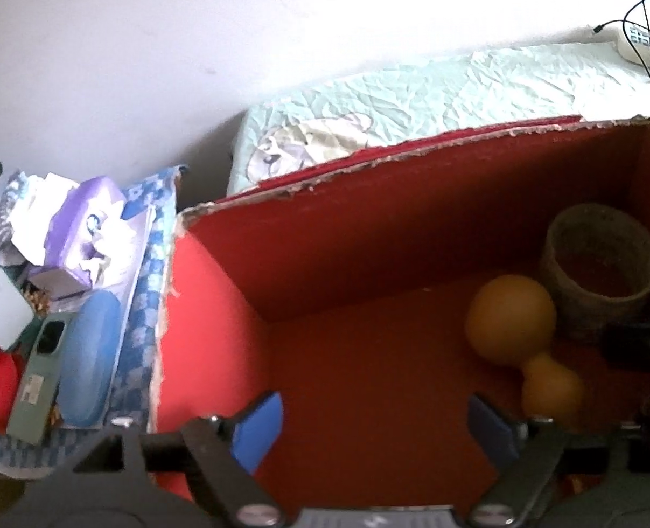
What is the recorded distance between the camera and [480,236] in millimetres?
256

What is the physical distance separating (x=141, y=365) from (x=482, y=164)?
34.6 cm

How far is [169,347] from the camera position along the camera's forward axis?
17.9 centimetres

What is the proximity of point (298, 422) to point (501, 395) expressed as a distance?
142mm

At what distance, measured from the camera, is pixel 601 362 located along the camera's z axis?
0.216 meters

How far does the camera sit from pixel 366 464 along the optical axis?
236 mm

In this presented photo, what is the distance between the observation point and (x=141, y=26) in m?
0.457

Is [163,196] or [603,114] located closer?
[603,114]

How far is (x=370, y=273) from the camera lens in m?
0.279

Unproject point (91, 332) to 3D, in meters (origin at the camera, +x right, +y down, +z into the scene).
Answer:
(-0.249, 0.065, 0.366)

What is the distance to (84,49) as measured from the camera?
45.9cm

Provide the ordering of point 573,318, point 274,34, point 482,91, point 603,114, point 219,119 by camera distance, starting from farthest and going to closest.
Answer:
point 219,119
point 274,34
point 482,91
point 603,114
point 573,318

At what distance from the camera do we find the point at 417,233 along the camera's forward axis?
250mm

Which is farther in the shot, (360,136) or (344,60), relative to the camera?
(344,60)

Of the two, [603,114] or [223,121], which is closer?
[603,114]

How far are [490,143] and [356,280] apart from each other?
0.135 m

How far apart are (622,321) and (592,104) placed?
33.5cm

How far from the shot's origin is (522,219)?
0.244 m

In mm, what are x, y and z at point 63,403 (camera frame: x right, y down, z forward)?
(-271, 131, 325)

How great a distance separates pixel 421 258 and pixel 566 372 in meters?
0.123

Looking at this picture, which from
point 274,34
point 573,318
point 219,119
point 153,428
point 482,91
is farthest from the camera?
point 219,119

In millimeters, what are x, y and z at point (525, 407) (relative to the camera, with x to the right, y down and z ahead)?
(115, 83, 201)

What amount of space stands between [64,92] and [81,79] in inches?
1.59
